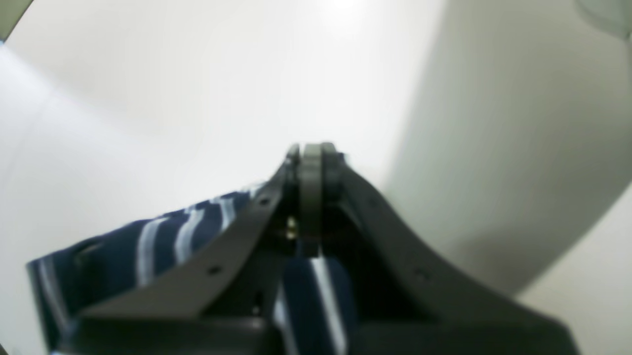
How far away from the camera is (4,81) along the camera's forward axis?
1.168ft

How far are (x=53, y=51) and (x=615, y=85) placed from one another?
606 millimetres

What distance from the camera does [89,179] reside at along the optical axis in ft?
0.919

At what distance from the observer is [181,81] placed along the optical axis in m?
0.291

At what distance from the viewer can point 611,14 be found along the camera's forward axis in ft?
0.721

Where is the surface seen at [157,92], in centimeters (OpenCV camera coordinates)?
(-17.3, -9.3, 29.3)

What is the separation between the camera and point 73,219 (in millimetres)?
271

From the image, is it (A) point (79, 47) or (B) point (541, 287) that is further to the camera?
(A) point (79, 47)

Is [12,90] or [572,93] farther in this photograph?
[12,90]

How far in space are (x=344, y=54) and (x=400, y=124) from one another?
90mm

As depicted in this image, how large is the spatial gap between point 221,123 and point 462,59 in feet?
0.749

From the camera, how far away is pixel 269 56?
0.908 ft

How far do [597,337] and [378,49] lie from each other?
0.876 feet

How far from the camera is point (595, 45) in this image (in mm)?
217

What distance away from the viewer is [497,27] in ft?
0.780

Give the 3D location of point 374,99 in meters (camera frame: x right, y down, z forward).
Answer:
(0.051, -0.070, 0.241)

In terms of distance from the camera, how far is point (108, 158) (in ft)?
0.928

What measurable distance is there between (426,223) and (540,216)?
78 mm

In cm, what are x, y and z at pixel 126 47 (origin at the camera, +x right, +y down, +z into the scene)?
(-22.9, -15.7, 32.3)

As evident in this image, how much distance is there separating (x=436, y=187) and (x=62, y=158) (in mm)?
385
